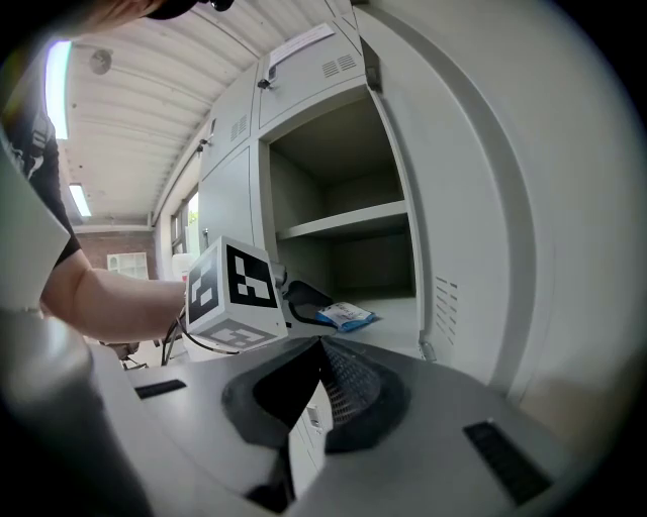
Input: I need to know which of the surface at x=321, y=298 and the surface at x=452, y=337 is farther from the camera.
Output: the surface at x=321, y=298
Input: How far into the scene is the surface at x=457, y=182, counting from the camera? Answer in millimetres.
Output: 73 millimetres
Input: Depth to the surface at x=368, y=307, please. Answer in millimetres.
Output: 372 millimetres
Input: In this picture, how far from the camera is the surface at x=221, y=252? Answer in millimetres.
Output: 104 millimetres
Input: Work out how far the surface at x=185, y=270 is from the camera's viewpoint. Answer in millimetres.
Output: 1115 millimetres
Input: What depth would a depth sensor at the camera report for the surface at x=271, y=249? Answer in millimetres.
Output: 283 millimetres
